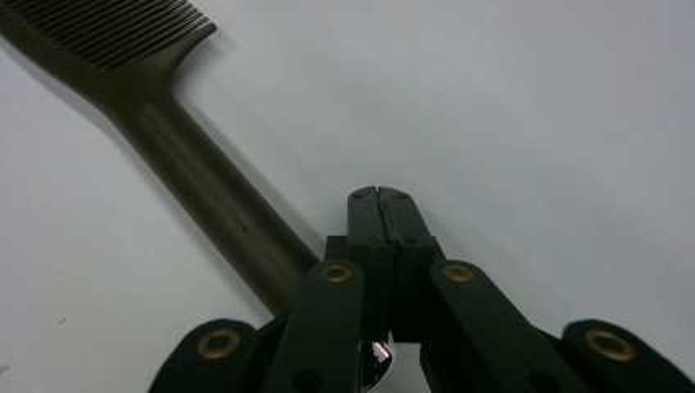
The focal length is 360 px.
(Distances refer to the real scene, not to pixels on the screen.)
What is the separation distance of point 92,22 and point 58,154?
43 mm

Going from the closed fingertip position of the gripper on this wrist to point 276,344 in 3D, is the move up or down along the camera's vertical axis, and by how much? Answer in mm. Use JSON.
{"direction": "down", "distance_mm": 20}

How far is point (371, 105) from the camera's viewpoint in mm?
124

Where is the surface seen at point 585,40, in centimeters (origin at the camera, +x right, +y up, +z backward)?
(9.5, 6.2, -14.0)

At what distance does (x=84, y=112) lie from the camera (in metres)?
0.114

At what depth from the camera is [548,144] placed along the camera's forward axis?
0.418 feet

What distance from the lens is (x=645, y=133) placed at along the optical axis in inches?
5.21

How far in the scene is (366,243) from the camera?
0.075 meters

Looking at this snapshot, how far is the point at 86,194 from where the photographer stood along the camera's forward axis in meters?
0.108

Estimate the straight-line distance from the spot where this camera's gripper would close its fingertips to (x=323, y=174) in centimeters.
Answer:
2.2

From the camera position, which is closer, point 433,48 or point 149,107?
point 149,107

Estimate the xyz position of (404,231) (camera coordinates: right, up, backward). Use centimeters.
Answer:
(1.2, -0.8, -7.8)

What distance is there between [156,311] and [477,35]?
14.6 cm

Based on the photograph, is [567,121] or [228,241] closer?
[228,241]

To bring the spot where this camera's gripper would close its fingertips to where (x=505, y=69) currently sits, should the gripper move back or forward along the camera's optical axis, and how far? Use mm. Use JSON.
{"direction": "forward", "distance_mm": 21}

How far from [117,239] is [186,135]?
42 mm

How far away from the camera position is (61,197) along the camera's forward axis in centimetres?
10.7

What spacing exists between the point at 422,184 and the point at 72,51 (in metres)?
0.105

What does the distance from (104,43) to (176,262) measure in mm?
63

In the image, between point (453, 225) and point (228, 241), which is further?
point (453, 225)

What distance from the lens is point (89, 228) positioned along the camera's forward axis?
4.18 inches

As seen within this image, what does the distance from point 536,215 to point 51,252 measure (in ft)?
0.499

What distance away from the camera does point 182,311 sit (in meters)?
0.103

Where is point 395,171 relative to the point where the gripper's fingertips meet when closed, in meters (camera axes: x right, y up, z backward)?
(0.008, 0.015, -0.007)

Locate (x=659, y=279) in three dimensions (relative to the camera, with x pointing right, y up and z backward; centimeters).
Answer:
(10.5, -2.8, -11.9)
